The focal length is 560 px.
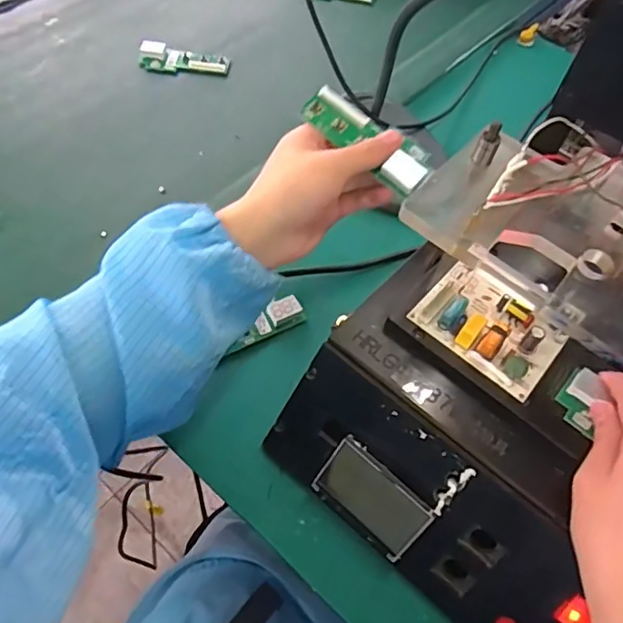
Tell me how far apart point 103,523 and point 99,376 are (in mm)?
842

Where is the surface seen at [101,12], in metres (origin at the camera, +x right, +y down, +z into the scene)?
(-0.255, -0.363, 0.684)

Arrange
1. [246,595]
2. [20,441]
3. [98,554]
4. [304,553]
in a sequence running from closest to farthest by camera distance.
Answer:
[20,441] → [304,553] → [246,595] → [98,554]

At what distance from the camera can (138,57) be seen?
639 millimetres

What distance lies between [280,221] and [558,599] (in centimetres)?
27.3

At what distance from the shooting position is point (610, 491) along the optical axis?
28.8 cm

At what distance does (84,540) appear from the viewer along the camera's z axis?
0.996 feet

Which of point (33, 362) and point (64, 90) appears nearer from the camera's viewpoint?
point (33, 362)

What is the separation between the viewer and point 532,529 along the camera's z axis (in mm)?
328

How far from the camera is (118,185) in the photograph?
21.25 inches

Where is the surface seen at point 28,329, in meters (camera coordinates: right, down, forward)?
(-0.152, 0.010, 0.303)

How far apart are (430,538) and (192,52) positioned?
1.885ft

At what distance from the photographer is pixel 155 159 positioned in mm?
558

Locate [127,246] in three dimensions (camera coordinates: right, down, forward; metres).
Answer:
(-0.103, -0.036, 0.316)

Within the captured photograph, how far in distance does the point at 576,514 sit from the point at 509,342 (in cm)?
11.1

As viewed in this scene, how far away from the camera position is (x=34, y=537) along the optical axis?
0.910ft

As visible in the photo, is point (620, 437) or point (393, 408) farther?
point (393, 408)

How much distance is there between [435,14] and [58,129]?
48.5cm

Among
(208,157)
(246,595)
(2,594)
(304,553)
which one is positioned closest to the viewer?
(2,594)

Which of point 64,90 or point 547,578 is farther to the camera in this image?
point 64,90

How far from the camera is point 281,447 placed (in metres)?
0.395

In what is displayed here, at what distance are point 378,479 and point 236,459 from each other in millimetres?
106

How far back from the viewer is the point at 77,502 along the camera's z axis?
0.306m
